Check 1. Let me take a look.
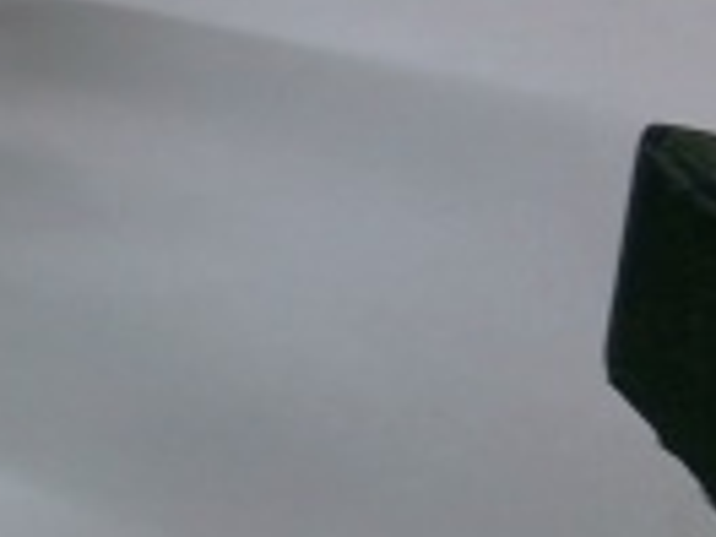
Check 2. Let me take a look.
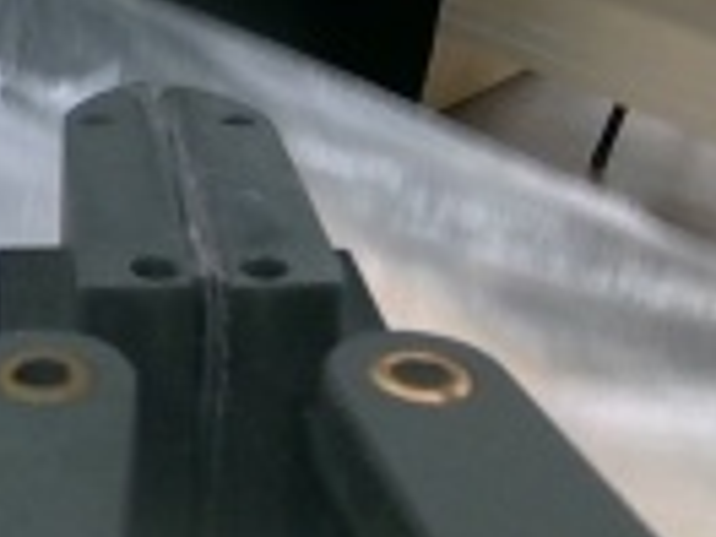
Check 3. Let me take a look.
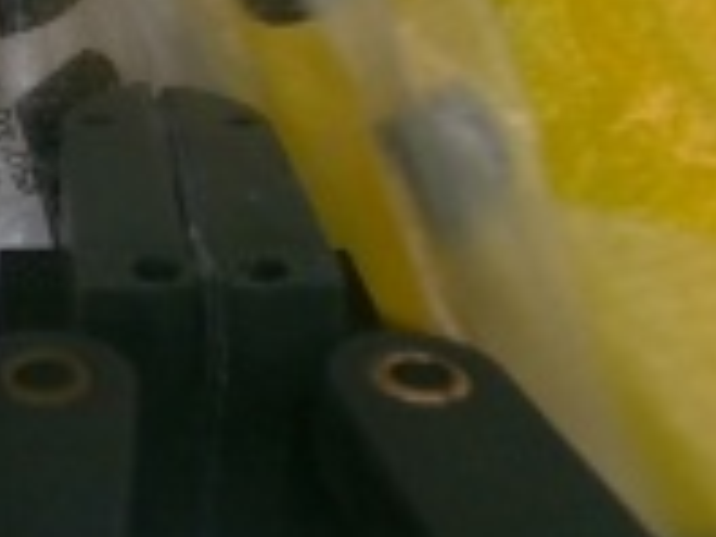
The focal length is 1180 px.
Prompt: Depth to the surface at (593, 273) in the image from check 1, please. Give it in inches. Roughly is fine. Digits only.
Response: 10

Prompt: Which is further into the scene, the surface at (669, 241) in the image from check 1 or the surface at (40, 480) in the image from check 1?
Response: surface at (40, 480) in the image from check 1

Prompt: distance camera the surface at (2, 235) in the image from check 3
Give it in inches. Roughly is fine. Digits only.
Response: 5

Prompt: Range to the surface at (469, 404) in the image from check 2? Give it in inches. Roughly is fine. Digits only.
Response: 3

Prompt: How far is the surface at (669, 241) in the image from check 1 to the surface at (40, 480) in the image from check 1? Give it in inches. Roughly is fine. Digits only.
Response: 5

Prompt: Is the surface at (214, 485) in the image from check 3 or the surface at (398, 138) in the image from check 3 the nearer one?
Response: surface at (214, 485) in the image from check 3

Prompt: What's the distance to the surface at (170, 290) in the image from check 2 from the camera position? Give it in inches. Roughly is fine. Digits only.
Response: 3

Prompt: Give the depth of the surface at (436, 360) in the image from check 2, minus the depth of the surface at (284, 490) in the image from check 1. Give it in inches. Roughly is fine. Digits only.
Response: -5

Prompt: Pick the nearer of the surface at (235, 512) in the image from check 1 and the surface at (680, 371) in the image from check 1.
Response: surface at (680, 371) in the image from check 1

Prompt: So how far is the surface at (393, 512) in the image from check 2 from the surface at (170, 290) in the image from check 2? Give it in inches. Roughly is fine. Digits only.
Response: 1

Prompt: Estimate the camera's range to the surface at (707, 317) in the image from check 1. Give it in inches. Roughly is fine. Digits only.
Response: 4

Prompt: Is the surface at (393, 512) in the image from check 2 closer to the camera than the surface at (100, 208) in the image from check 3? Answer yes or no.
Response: yes

